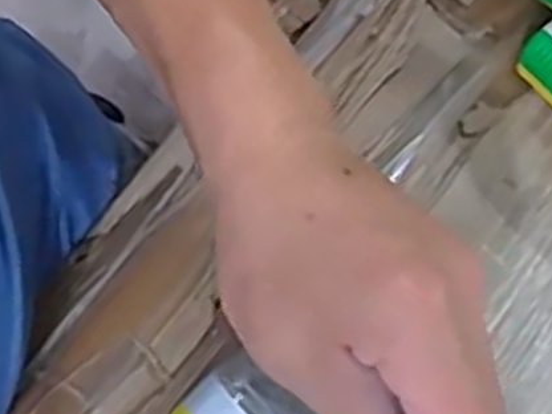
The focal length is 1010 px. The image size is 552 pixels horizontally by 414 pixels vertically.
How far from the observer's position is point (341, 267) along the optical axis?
294 mm

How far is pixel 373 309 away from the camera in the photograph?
0.290 meters

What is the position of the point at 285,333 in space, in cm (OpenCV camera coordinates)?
(0.3, 3.8, 30.7)

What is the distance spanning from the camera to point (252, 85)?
31.3 centimetres

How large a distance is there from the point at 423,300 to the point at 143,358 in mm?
132

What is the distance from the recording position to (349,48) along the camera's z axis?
41.3 cm

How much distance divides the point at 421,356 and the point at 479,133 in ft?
0.524

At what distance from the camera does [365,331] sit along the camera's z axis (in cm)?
29.1

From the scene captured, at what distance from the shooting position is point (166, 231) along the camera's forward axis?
0.410 meters

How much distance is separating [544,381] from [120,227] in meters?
0.184

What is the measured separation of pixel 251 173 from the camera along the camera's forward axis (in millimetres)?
309

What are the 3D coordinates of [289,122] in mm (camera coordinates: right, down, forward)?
(5, -26, 313)

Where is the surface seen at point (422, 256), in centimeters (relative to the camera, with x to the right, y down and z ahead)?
(4.3, 1.4, 29.7)

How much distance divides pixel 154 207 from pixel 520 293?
0.508 feet

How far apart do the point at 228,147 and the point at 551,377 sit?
17.4cm

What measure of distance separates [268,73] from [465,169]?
13.4 centimetres

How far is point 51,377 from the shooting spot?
1.284 ft

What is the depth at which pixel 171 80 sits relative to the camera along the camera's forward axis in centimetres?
32.3
